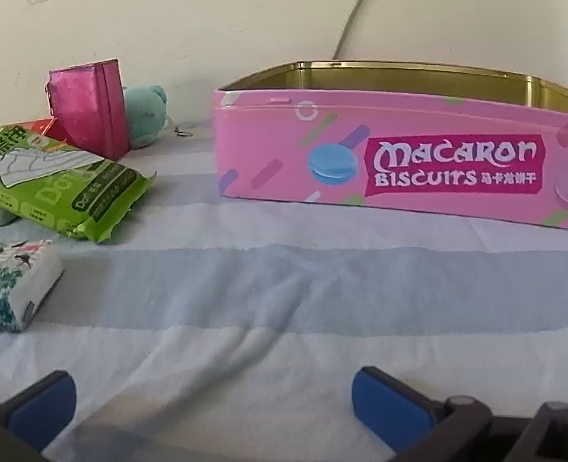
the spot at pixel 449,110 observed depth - 0.222 m.
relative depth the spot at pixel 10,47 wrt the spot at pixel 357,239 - 0.247 m.
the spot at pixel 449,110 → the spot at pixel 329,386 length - 0.162 m.
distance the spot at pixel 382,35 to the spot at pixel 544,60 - 0.242 m.
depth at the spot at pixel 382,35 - 0.496 m.
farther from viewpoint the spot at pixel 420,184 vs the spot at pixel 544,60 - The spot at pixel 544,60.
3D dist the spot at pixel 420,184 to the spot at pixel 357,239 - 0.056 m.
